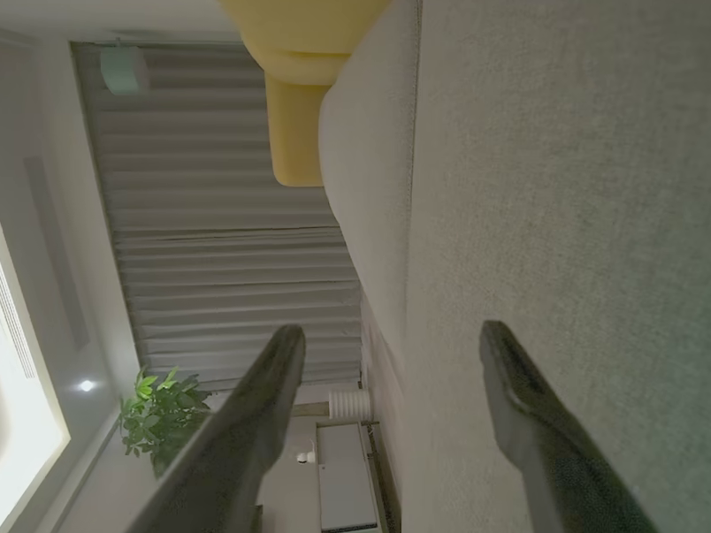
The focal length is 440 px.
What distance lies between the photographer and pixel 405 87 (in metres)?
0.55

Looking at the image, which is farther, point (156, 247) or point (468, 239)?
point (156, 247)

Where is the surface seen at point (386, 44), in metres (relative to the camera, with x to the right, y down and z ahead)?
(0.042, -0.297, 0.607)

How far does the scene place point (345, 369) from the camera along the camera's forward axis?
422.7 centimetres

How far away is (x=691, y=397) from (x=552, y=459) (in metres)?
0.06

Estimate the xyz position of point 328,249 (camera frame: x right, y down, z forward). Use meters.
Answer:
(-0.229, -0.141, 3.858)

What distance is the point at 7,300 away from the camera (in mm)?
2888

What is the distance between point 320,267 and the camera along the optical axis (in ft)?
12.80

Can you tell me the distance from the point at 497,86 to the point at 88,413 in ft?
14.14

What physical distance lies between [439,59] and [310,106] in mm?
2490

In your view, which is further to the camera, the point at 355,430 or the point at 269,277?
the point at 269,277

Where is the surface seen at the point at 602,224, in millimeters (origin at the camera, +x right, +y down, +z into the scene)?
(75, -13, 129)

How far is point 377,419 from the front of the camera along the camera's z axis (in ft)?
10.81

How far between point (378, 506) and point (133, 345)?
264.1 cm

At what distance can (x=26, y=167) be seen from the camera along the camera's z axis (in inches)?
123.22

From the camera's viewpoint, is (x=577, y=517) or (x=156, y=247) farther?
(x=156, y=247)

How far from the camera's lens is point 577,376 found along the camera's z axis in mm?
140

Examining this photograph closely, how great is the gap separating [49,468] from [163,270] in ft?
5.45

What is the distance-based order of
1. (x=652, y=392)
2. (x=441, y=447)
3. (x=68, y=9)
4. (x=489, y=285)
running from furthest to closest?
(x=68, y=9) → (x=441, y=447) → (x=489, y=285) → (x=652, y=392)

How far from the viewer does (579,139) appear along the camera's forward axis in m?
0.14

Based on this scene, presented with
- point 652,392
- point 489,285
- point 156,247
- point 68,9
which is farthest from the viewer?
point 156,247

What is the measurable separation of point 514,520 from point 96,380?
172.34 inches

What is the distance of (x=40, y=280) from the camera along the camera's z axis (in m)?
3.20
